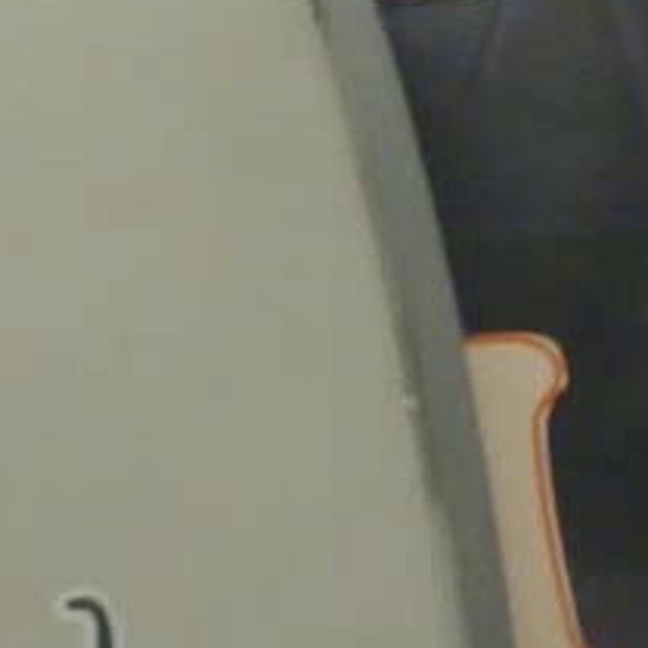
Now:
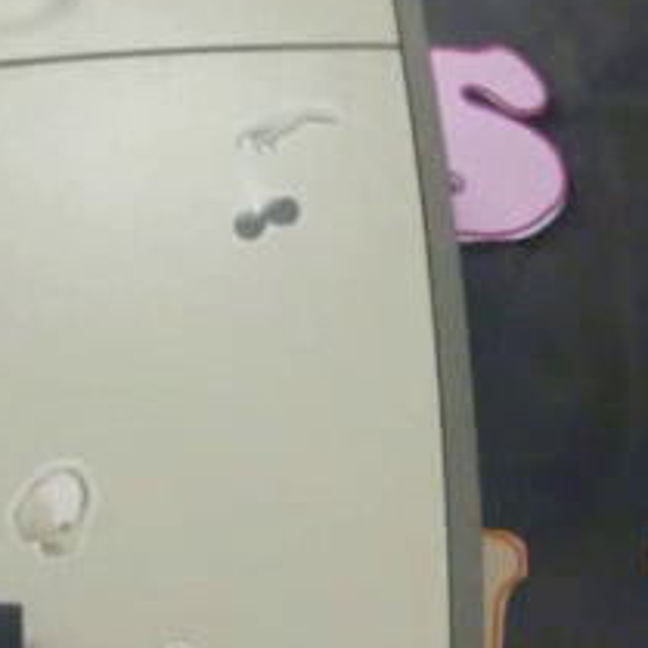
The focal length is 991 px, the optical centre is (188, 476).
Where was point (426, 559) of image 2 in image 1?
[389, 371]
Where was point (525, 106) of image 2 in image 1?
out of view
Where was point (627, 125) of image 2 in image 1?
out of view
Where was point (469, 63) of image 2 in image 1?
out of view
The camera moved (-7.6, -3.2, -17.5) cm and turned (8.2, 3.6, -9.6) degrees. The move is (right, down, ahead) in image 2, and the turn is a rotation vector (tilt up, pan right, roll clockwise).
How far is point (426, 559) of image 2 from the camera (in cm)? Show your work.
Match in image 1: (389, 371)
Lens distortion: too large to triangulate
Estimated depth ≈ 50.6 cm
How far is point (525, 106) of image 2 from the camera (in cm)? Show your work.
Match in image 1: out of view, so can't triangulate
Estimated depth ≈ 94.0 cm
